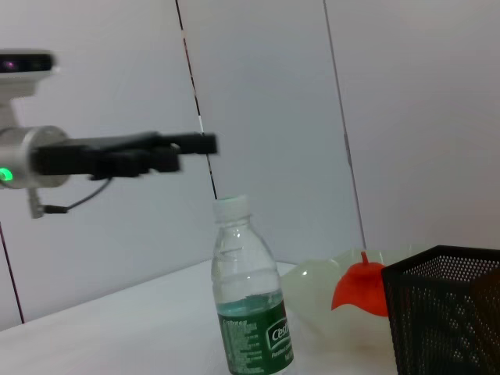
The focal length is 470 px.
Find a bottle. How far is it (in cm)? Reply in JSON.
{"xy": [245, 277], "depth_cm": 39.3}
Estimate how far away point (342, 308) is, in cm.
43.8
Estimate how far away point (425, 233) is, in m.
0.61
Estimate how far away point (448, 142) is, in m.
0.56
